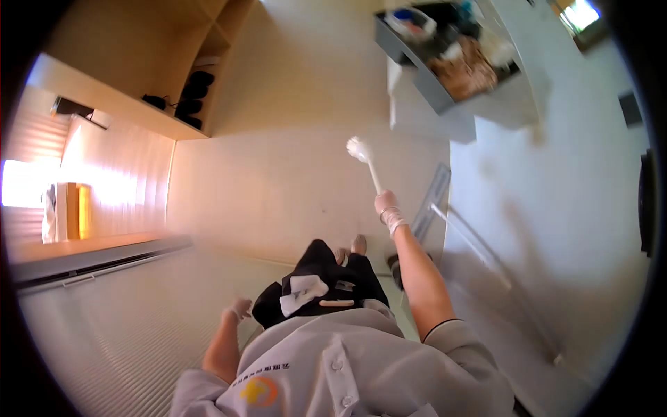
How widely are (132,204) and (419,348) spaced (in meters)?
2.49

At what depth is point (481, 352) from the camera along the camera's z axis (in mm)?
186

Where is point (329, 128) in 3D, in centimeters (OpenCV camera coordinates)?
(-0.5, -53.9, 146.7)

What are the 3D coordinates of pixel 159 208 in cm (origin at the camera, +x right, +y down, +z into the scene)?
(-153.3, 4.0, 145.9)

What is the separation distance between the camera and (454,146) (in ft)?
4.17

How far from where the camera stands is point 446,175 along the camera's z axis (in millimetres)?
1355

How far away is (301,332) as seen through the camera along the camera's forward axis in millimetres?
238

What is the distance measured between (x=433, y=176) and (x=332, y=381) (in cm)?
143.5

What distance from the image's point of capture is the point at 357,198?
4.702ft

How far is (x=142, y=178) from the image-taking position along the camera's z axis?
1494 millimetres

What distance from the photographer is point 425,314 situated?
1.073ft

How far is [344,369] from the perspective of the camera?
16.5 cm

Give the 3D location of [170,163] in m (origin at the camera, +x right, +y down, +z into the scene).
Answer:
(-1.389, -0.352, 1.451)

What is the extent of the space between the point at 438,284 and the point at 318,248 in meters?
0.53

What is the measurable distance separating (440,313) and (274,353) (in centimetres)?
29.0

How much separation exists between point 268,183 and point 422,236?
1.12 metres

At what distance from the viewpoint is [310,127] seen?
57.61 inches

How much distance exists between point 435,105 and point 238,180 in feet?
4.42
